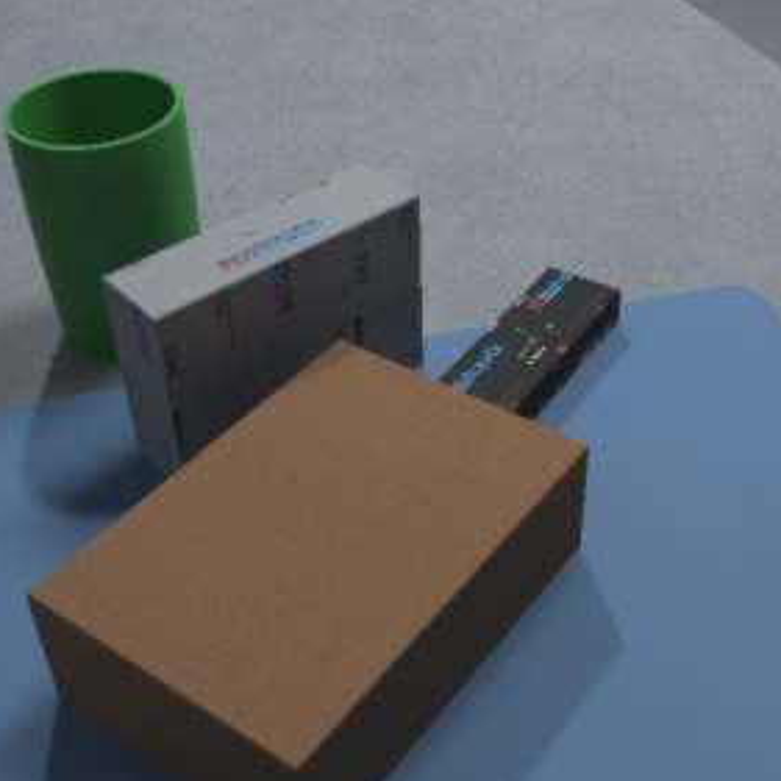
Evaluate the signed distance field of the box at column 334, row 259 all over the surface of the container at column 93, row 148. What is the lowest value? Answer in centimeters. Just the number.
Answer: 5
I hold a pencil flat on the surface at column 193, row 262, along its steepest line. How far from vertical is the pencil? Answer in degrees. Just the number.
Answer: 90
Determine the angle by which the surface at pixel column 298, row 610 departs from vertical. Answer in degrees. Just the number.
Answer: 90
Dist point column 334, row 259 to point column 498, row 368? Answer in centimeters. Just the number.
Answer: 10
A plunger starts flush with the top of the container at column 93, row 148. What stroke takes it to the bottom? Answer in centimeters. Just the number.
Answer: 12
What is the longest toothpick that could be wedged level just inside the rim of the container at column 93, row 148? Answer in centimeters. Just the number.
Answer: 8
